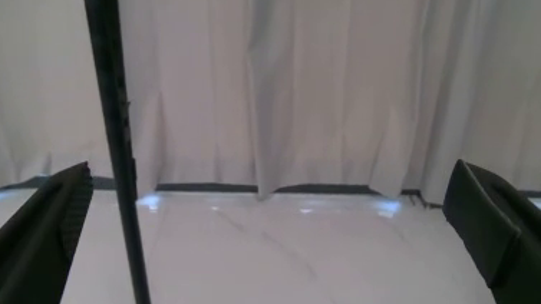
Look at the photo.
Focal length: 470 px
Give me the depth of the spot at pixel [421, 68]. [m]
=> Approximately 1.38 m.
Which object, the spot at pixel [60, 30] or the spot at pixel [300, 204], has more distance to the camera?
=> The spot at pixel [300, 204], by depth.
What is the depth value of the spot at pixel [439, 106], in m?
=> Somewhere near 1.41 m.
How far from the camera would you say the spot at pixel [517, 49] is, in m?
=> Approximately 1.38 m.
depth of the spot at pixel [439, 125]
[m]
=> It's about 1.42 m away.
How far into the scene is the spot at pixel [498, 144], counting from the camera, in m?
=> 1.52 m from the camera.
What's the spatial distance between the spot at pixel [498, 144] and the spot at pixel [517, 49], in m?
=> That's roughly 0.30 m.
